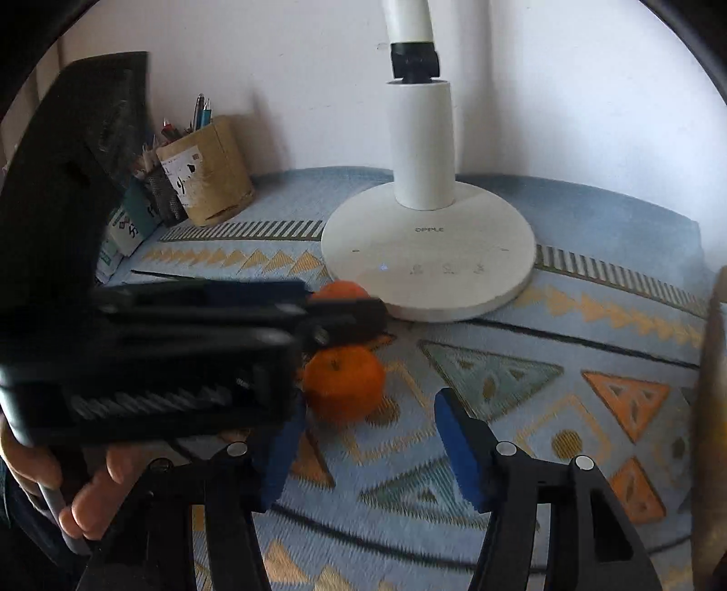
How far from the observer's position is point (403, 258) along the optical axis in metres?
0.174

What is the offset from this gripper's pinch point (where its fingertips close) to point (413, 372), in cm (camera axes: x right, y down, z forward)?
(2.4, -0.9, 1.6)

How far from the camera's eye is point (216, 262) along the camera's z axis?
239 millimetres

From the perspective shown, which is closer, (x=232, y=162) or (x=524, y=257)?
(x=524, y=257)

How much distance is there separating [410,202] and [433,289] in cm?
8.9

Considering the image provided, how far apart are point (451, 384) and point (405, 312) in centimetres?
4.7

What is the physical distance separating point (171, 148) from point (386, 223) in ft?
0.813

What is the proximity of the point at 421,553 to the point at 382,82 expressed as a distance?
33.4 centimetres

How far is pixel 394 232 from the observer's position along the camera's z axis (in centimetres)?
19.2

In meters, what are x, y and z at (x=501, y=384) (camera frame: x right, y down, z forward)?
(0.071, 0.033, 0.132)

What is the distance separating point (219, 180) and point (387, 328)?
25.5 cm

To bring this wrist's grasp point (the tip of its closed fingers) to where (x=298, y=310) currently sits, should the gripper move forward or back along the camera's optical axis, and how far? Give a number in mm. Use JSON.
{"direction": "back", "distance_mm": 36}

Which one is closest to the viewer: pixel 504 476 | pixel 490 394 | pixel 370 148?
pixel 504 476

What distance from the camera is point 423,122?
0.148 m

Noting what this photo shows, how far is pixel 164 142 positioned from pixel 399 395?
14.45 inches

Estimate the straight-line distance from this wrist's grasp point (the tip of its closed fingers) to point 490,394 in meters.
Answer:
0.062

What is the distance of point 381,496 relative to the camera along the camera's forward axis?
10.9 cm

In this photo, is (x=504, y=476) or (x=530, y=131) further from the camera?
(x=530, y=131)

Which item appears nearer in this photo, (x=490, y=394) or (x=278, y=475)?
(x=278, y=475)

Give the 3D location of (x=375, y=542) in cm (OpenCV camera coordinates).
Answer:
(0.4, 9.7, 9.5)

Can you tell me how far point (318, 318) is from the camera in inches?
4.16

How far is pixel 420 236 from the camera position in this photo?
0.185 meters

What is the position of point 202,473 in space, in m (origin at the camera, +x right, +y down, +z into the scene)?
(-0.049, 0.045, 0.065)

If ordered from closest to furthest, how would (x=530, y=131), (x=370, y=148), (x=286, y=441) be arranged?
(x=286, y=441), (x=530, y=131), (x=370, y=148)

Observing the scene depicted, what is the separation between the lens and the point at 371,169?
27.1 centimetres

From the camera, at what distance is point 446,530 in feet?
0.308

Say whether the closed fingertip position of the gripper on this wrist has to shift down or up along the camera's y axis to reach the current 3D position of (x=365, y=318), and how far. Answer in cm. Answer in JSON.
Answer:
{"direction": "up", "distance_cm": 3.8}
